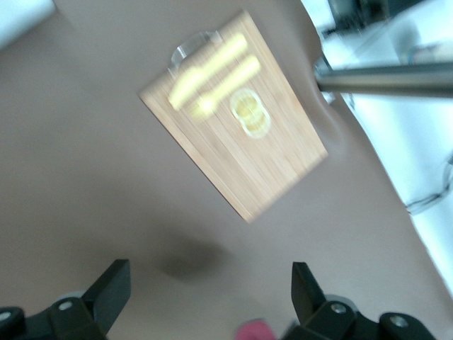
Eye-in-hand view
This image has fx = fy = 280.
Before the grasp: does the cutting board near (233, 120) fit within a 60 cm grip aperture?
yes

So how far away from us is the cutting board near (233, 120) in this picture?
52.1 cm or so.

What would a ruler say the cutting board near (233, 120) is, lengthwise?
34.0 cm.

